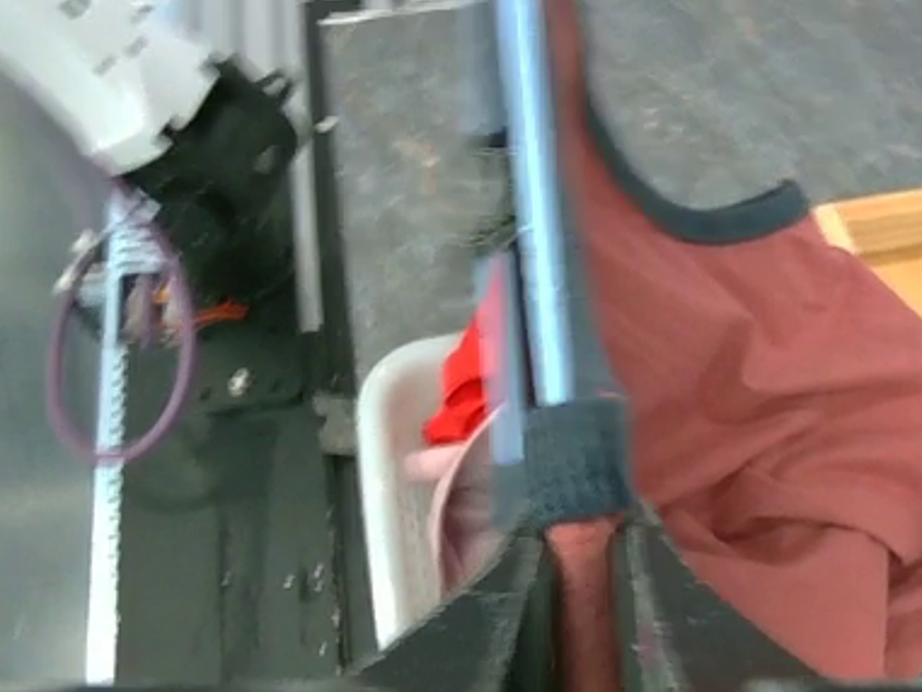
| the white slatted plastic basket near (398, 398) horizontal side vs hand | Left. |
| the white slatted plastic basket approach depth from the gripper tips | 0.217 m. |
